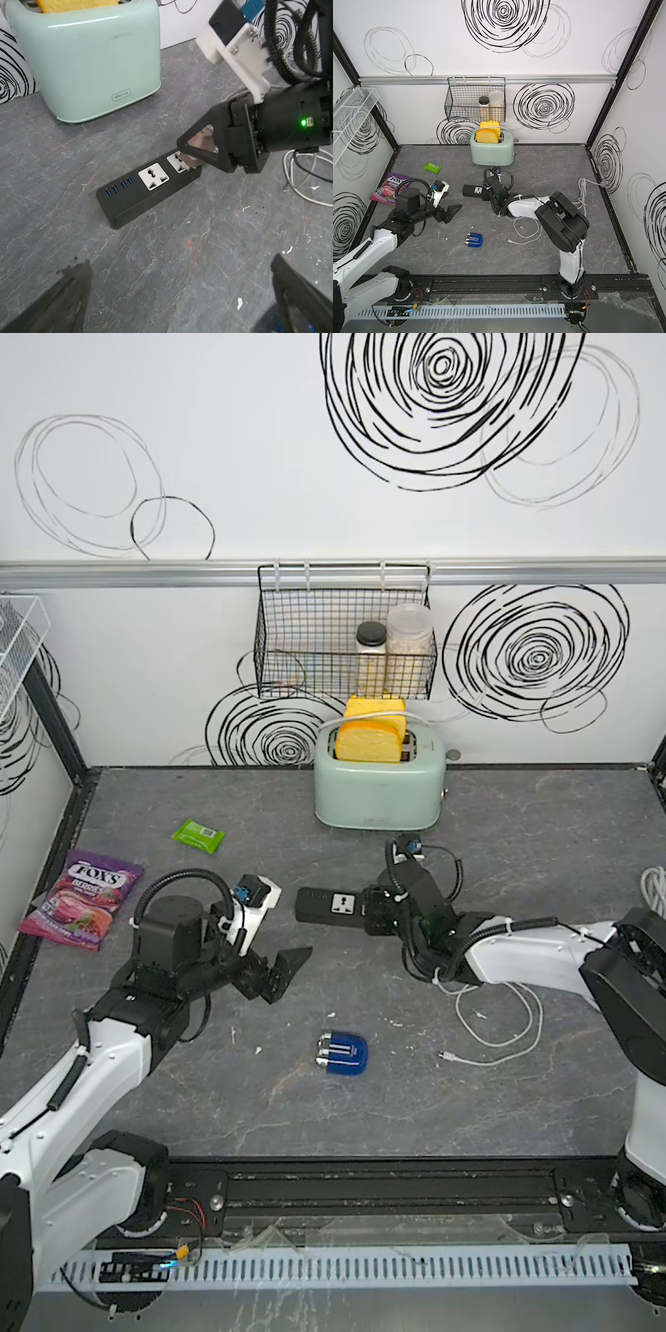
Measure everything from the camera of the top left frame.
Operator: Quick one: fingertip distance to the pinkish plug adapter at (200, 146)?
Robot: 15.2 cm
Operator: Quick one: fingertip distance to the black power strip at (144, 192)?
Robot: 17.2 cm
